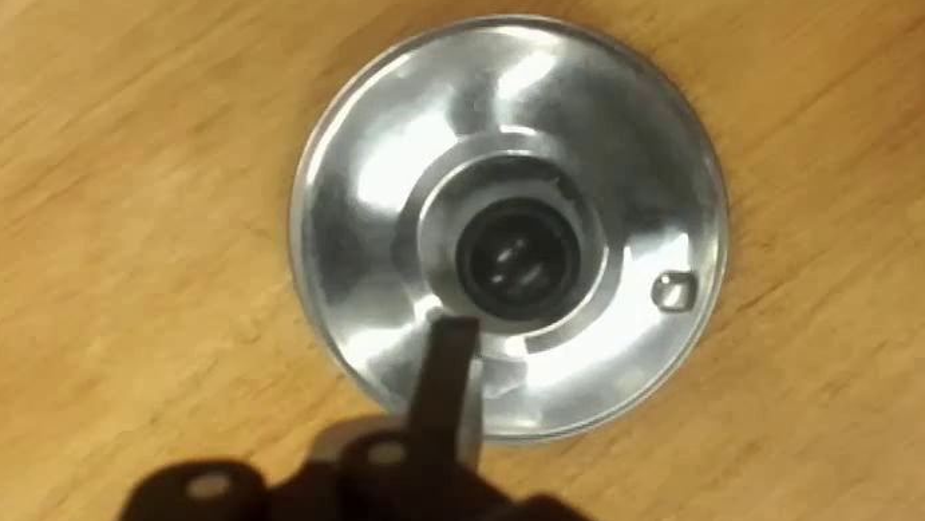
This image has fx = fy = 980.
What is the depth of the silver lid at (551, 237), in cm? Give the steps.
Physical span ≈ 9.5 cm
Edge pixels: (300, 167), (719, 284)
Span in the image = √((719 - 300)² + (284 - 167)²) = 435 px
Depth = focal length × physical span / span in the image = 980 × 9.5 / 435 = 21.4 cm
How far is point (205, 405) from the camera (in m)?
0.23
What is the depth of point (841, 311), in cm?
23.2
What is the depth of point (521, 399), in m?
0.22
